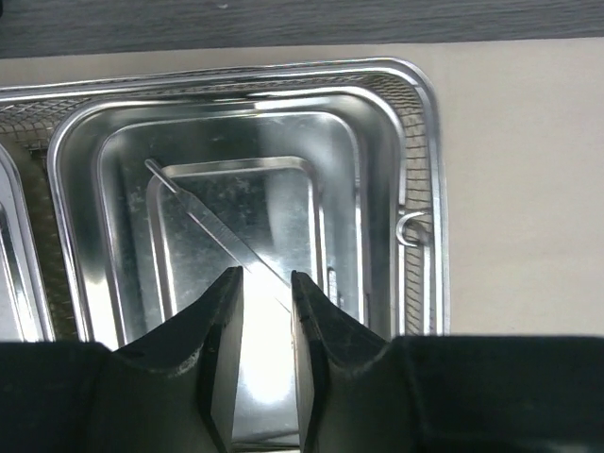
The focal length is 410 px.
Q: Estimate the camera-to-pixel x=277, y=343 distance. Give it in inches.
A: It's roughly 9.8 inches from the lens.
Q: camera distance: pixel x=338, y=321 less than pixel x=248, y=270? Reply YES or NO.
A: YES.
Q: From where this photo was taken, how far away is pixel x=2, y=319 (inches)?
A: That's 8.3 inches.
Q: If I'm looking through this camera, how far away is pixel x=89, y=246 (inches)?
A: Maybe 8.3 inches.
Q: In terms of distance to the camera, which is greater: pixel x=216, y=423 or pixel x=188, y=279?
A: Pixel x=188, y=279.
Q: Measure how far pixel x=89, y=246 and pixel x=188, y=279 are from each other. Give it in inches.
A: It's about 2.2 inches.
